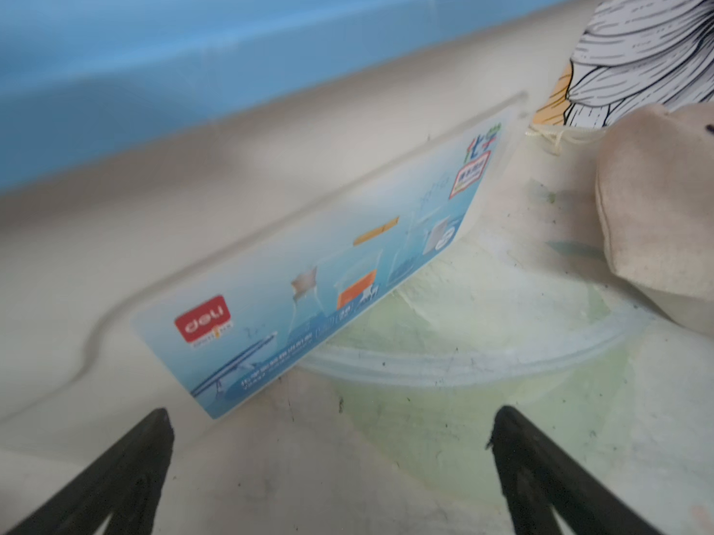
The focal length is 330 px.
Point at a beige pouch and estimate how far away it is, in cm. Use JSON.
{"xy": [703, 182], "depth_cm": 19.2}
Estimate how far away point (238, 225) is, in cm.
8.6
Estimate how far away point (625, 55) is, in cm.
34.6
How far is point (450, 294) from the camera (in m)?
0.217
